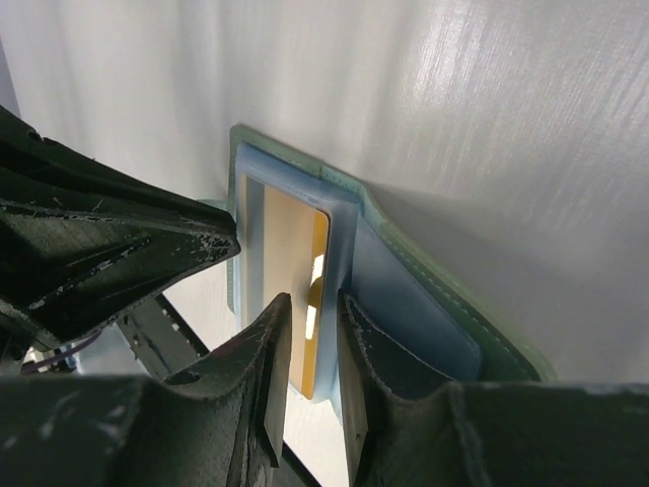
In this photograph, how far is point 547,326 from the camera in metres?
0.101

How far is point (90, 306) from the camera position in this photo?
6.34 inches

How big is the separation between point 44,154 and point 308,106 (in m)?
0.097

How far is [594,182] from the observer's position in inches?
3.34

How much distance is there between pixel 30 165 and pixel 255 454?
136 millimetres

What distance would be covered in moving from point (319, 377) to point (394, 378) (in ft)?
0.296

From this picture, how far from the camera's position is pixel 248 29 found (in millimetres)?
152

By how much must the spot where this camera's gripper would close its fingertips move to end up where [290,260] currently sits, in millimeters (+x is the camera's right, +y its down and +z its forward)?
(-9, -15, 0)

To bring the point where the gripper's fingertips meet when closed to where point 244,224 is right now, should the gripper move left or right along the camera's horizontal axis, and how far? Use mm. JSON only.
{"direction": "left", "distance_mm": 30}

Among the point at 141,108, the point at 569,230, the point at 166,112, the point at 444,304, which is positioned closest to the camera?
the point at 569,230

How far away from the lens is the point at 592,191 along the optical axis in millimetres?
86

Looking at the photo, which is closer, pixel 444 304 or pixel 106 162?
pixel 444 304

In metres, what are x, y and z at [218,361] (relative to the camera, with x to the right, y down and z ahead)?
(-0.022, 0.024, 0.083)

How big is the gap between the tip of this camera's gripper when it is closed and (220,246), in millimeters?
48

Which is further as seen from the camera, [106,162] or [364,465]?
[106,162]

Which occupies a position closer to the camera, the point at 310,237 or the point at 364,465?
the point at 364,465

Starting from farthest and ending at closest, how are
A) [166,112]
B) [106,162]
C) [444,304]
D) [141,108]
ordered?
[106,162] > [141,108] > [166,112] > [444,304]

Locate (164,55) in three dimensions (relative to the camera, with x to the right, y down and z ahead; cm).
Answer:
(-8.3, -10.0, 20.6)

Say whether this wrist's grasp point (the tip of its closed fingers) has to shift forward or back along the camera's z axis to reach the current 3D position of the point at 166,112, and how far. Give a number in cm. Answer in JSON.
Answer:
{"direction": "forward", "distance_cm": 7.4}

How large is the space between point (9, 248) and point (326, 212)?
0.114 metres

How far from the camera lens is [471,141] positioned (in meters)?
0.102

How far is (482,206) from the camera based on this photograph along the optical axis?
10.5cm

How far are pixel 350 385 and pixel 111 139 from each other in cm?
29.7

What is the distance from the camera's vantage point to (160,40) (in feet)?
0.671

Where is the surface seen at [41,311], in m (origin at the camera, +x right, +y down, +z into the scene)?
(-0.106, 0.024, 0.148)

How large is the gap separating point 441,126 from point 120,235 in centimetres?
12.0

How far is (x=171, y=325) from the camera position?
1.055ft
